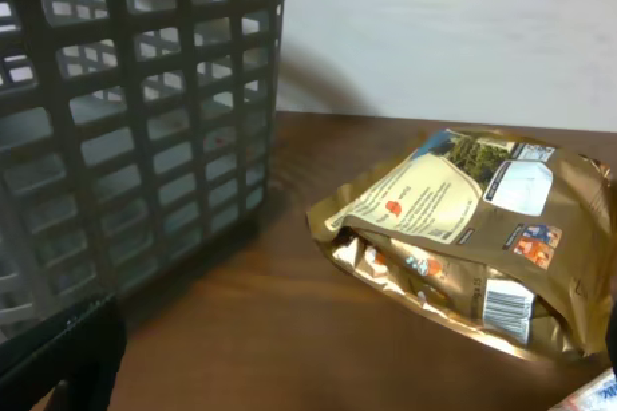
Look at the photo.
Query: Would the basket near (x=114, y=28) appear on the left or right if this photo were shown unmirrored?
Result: left
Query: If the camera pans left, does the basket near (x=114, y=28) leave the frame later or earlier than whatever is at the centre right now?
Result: later
